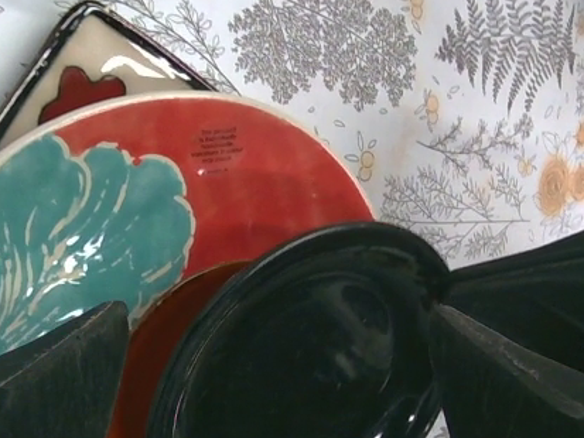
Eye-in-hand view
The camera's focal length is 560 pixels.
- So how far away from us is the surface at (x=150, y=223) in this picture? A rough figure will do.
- Approximately 0.21 m.
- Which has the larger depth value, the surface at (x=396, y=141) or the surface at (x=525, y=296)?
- The surface at (x=396, y=141) lies farther out.
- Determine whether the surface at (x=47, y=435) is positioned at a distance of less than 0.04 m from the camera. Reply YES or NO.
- NO
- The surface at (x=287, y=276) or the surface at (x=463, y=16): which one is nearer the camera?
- That's the surface at (x=287, y=276).
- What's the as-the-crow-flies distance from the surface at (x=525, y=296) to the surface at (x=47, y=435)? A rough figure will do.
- It's about 0.19 m.
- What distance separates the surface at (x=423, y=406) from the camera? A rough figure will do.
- Estimated at 0.26 m.
